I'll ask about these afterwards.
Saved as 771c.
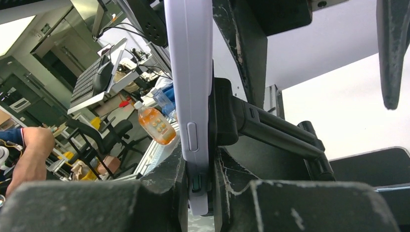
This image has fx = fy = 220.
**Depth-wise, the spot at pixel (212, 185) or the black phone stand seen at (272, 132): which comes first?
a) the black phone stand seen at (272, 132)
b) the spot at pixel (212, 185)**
b

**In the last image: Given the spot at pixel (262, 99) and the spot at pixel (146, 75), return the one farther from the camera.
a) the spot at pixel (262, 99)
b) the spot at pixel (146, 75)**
b

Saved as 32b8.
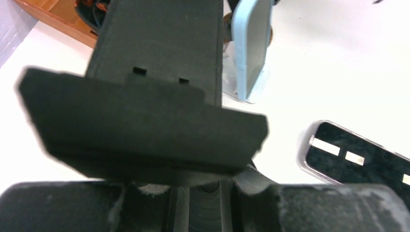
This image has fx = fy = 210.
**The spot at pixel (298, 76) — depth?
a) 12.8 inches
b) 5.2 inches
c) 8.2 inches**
a

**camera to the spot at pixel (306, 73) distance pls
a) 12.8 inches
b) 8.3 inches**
a

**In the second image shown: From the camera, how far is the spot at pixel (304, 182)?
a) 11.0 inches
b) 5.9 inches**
a

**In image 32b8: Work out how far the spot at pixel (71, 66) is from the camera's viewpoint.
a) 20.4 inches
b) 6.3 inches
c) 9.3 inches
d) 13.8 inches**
d

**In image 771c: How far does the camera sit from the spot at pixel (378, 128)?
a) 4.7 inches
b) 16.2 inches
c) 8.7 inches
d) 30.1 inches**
b

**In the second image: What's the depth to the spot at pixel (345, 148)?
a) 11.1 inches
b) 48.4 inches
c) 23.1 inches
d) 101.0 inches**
a

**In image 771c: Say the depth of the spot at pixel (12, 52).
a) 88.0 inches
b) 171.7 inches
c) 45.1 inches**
b

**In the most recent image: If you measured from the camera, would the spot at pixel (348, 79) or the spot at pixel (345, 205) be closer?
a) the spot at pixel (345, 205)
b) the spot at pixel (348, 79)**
a

